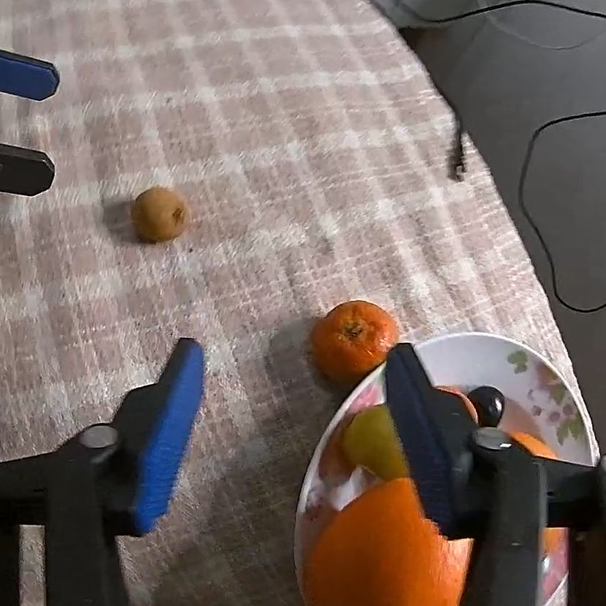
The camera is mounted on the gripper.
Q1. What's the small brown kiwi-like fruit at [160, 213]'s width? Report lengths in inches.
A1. The width across the small brown kiwi-like fruit at [160, 213] works out to 1.1in.

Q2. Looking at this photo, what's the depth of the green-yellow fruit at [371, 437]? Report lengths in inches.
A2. The z-distance from the camera to the green-yellow fruit at [371, 437] is 6.2in.

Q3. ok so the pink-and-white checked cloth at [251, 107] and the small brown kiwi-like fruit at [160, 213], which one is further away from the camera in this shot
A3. For the pink-and-white checked cloth at [251, 107] versus the small brown kiwi-like fruit at [160, 213], the deeper object is the pink-and-white checked cloth.

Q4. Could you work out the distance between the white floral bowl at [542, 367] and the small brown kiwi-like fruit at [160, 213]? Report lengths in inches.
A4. The segment joining the white floral bowl at [542, 367] and the small brown kiwi-like fruit at [160, 213] has a length of 8.3in.

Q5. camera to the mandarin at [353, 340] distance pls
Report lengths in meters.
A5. From the lens, the mandarin at [353, 340] is about 0.188m away.

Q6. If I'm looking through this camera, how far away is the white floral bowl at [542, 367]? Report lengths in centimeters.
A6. In camera coordinates, the white floral bowl at [542, 367] has a depth of 20.6cm.

